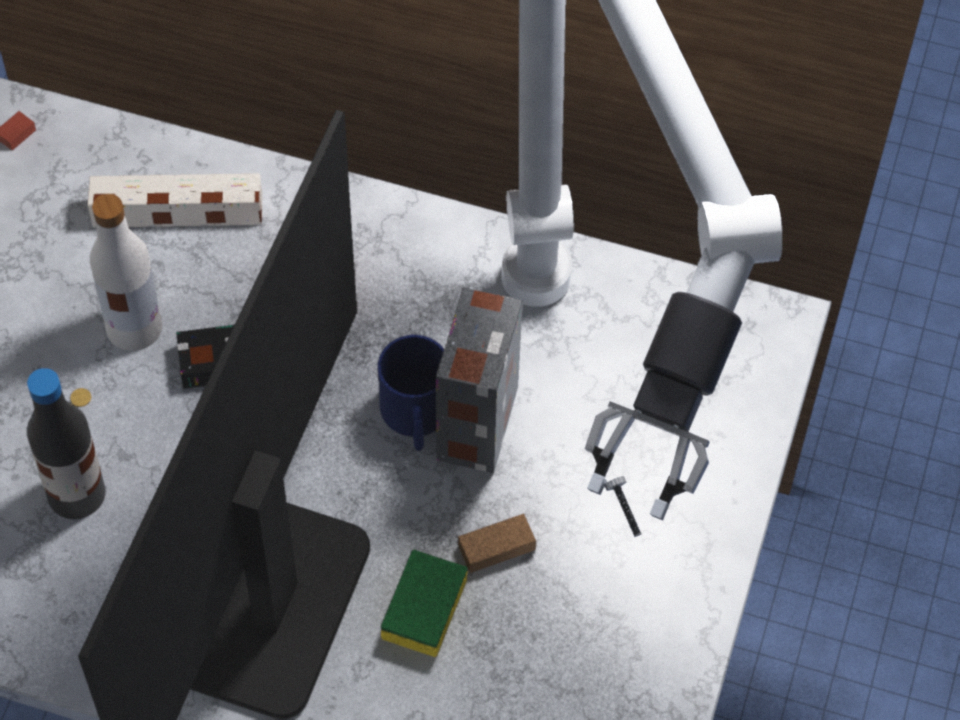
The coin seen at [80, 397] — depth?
2.50 m
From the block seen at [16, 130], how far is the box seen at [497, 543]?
0.74 m
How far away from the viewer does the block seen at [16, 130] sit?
2.65 m
